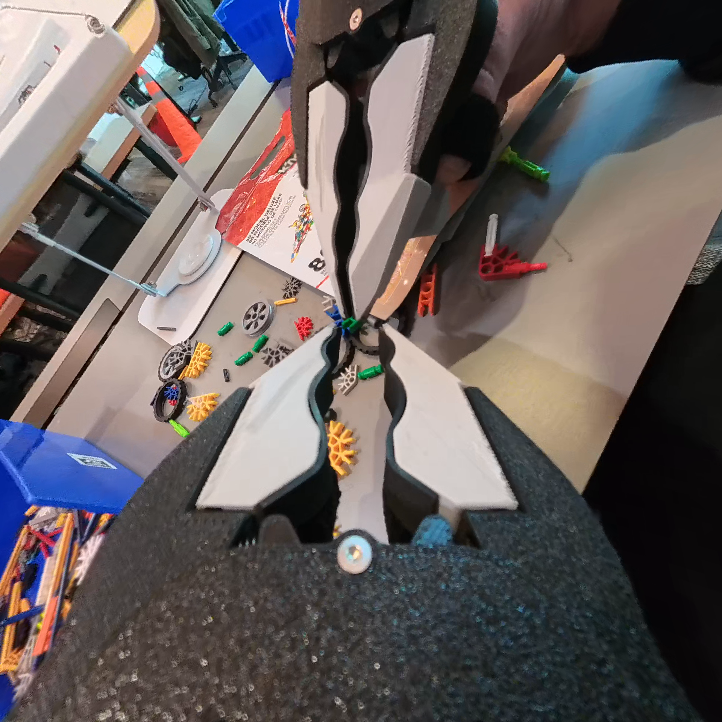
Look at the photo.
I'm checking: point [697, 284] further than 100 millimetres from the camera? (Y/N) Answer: Y
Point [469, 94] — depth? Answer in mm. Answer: 114 millimetres
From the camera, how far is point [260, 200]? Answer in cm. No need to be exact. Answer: 36 centimetres
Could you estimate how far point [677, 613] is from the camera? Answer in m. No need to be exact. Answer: 0.10 metres
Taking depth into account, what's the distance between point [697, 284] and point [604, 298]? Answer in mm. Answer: 37 millimetres
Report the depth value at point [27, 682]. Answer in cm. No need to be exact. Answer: 24 centimetres
